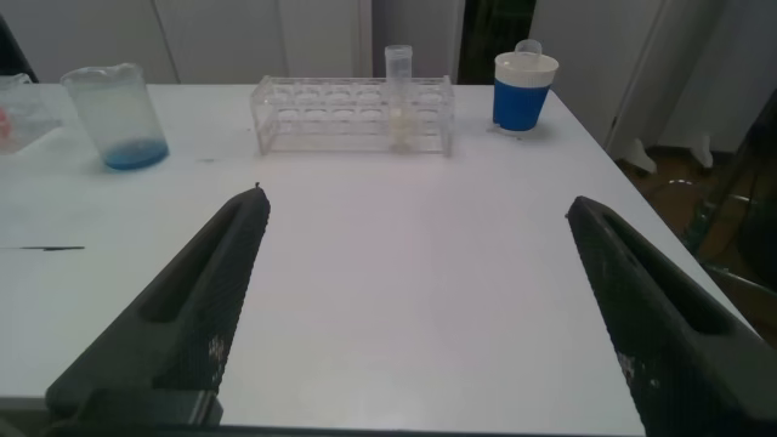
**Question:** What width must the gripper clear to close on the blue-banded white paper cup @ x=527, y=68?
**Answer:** Close to 0.067 metres.

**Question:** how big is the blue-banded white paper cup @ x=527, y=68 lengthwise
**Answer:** I'd put the blue-banded white paper cup @ x=527, y=68 at 0.113 metres.

